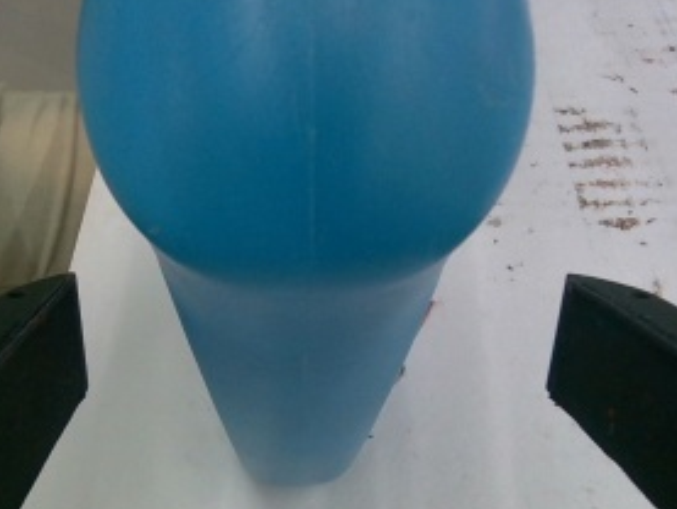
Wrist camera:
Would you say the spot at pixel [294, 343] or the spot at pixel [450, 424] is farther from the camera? spot at pixel [450, 424]
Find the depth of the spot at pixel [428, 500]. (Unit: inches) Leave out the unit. 7.2
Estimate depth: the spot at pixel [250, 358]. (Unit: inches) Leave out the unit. 2.9
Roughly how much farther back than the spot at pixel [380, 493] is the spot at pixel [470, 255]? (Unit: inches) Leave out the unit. 2.0
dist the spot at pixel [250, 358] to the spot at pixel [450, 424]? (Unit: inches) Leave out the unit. 5.6
